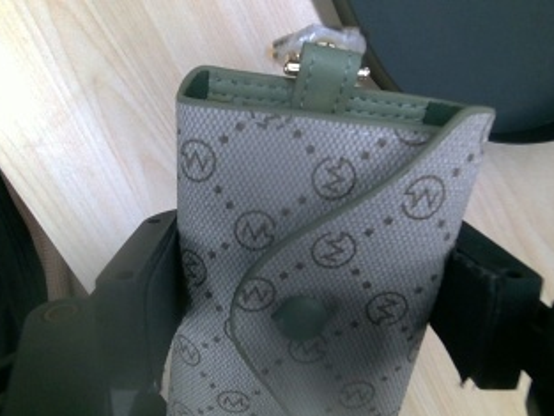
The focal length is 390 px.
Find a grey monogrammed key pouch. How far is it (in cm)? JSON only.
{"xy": [328, 165], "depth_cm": 6.5}
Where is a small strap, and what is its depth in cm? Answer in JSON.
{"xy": [330, 66], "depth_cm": 6.6}
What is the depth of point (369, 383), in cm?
8.1
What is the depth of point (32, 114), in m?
0.190
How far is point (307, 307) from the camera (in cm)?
7.3
